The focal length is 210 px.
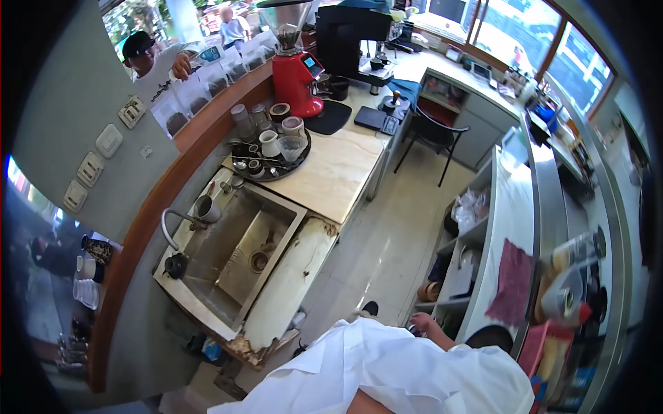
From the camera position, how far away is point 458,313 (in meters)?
0.932

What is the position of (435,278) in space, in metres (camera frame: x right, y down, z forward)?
(0.709, 0.414, 1.293)

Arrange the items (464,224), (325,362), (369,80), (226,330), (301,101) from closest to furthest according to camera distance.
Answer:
1. (325,362)
2. (226,330)
3. (301,101)
4. (369,80)
5. (464,224)

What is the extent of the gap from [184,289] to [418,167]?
200.5 cm

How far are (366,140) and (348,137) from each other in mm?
77

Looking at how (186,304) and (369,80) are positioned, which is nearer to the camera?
(186,304)

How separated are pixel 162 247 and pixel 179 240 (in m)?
0.091

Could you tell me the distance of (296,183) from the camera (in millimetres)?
779

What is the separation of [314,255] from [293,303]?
177 mm

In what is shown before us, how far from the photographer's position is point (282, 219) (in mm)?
920

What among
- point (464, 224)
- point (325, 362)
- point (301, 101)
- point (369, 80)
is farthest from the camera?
point (464, 224)

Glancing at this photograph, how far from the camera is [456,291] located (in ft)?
3.230

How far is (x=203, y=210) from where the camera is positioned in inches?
26.82

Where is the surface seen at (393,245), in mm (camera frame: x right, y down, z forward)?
(471, 209, 1577)

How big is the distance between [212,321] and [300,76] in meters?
0.972

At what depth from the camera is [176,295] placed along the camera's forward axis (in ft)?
1.965

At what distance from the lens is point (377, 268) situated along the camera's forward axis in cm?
152.6

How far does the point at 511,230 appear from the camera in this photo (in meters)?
0.737

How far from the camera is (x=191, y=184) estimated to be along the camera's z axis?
69.9 centimetres

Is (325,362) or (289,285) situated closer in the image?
(325,362)

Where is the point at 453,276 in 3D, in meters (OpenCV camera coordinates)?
(0.707, 0.342, 1.066)

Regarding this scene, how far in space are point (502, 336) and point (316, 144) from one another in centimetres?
113.8
